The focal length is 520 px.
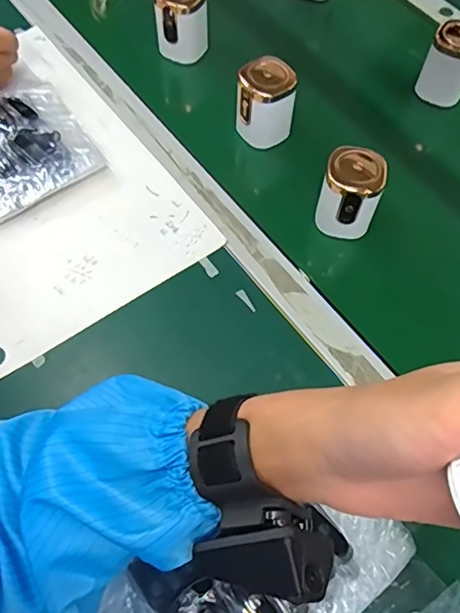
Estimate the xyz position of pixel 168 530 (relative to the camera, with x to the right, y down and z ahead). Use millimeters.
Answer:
(-30, 110, 252)

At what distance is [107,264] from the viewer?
1.647ft

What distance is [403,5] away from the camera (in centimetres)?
72.6

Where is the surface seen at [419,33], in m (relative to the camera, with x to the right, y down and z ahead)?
(0.274, -0.393, 0.747)

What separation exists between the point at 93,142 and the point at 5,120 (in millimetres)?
86

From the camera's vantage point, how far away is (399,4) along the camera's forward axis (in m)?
0.727

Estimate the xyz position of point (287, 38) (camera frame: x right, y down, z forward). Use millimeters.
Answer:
(84, -392, 765)

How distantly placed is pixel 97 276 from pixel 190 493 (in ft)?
0.956

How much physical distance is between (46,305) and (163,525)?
0.933ft

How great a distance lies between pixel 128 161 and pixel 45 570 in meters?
0.415

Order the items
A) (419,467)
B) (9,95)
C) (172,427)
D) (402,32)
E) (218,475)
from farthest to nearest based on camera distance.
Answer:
(402,32) > (9,95) > (172,427) > (218,475) > (419,467)

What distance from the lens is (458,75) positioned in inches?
23.30

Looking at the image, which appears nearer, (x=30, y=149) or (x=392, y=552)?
(x=392, y=552)

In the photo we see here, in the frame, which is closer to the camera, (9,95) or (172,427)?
(172,427)

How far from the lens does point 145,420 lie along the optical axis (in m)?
0.269

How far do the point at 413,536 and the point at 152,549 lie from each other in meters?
0.229

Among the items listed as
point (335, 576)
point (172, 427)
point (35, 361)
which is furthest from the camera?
point (35, 361)

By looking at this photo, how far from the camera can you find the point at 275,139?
0.579m

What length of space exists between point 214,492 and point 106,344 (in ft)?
0.816

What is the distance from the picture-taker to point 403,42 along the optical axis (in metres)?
0.758

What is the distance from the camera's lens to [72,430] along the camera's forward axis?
10.54 inches

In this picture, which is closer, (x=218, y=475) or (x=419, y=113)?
(x=218, y=475)

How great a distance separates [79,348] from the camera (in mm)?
461
